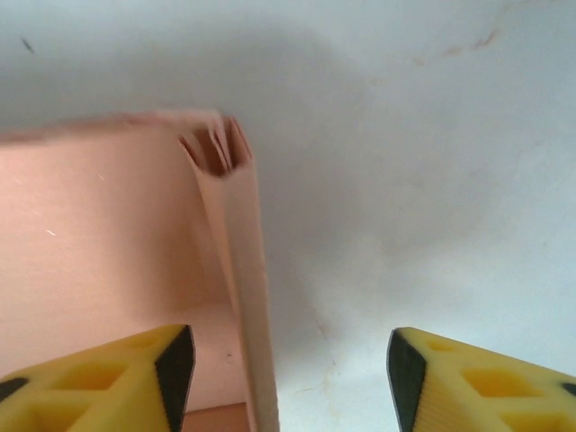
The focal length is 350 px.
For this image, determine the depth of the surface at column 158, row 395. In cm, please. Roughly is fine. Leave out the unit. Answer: 7
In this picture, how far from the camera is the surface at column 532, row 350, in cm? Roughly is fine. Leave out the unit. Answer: 15
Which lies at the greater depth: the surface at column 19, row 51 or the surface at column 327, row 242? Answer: surface at column 327, row 242
